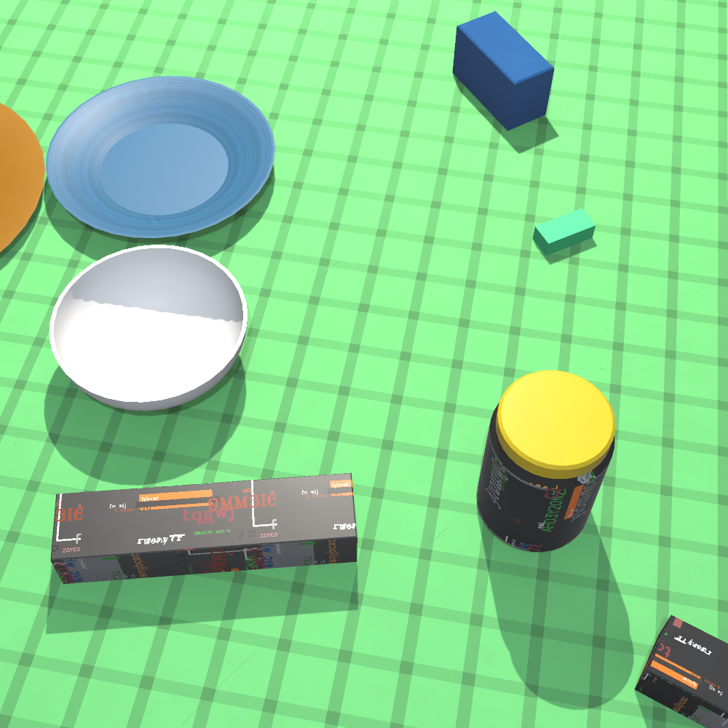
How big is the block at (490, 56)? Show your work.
True span ~ 10.9 cm
Edge pixels: (460, 25), (545, 114)
Span in pixels = sqrt((545 - 460)**2 + (114 - 25)**2) = 123 px
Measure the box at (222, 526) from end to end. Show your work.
True span ~ 19.5 cm
Edge pixels: (52, 539), (354, 517)
Span in pixels = sqrt((354 - 52)**2 + (539 - 517)**2) = 303 px
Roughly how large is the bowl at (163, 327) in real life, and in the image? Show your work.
True span ~ 14.1 cm
Edge pixels: (49, 327), (245, 327)
Span in pixels = 245 - 49 = 196 px
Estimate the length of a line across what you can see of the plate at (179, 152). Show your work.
True span ~ 19.2 cm
Edge pixels: (48, 179), (272, 134)
Span in pixels = sqrt((272 - 48)**2 + (179 - 134)**2) = 228 px
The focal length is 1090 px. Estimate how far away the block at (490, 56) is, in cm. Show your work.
Distance = focal length * true span / span in pixels = 1090 * 10.9 / 123 = 96.6 cm
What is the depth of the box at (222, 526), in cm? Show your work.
Distance = focal length * true span / span in pixels = 1090 * 19.5 / 303 = 70.1 cm
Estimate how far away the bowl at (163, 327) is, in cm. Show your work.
Distance = focal length * true span / span in pixels = 1090 * 14.1 / 196 = 78.4 cm
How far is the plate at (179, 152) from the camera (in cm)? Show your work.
Distance = focal length * true span / span in pixels = 1090 * 19.2 / 228 = 91.8 cm
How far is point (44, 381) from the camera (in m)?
0.81
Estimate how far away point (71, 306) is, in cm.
81.1
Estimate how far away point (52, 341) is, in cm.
77.7
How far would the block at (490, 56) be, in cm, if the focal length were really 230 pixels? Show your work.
Distance = focal length * true span / span in pixels = 230 * 10.9 / 123 = 20.4 cm
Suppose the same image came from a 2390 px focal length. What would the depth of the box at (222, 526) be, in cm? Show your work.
Distance = focal length * true span / span in pixels = 2390 * 19.5 / 303 = 153.8 cm
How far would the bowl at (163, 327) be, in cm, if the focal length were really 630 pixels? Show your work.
Distance = focal length * true span / span in pixels = 630 * 14.1 / 196 = 45.3 cm
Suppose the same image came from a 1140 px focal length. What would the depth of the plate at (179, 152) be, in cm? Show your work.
Distance = focal length * true span / span in pixels = 1140 * 19.2 / 228 = 96.0 cm
